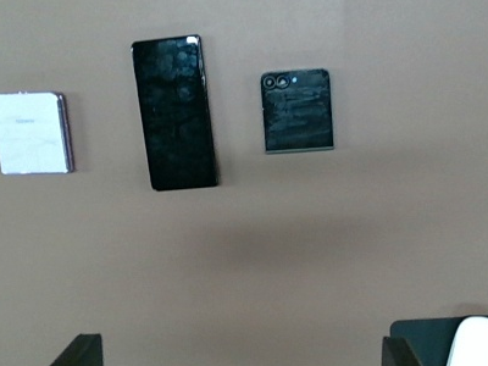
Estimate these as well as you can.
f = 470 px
grip width for the black phone located at (170, 62) ... 2.7 inches
true length of the black phone located at (170, 62) ... 6.1 inches
depth reading for the black phone located at (170, 62) ... 18.6 inches
